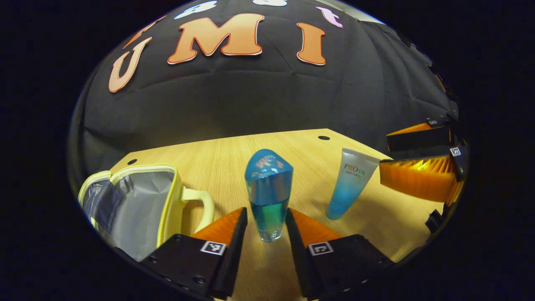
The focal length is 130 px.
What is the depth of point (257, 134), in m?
0.620
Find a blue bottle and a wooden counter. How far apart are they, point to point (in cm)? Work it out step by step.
Blue bottle: pixel (268, 195), depth: about 9.6 cm
Wooden counter: pixel (292, 151), depth: about 44.4 cm
Offset across the image: about 9.4 cm
Depth offset = 44.4 - 9.6 = 34.8 cm
Distance = sqrt(offset across the image^2 + depth offset^2) = sqrt(9.4^2 + 34.8^2) = 36.0 cm
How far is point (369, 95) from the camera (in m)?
0.614
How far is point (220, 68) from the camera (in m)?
0.393
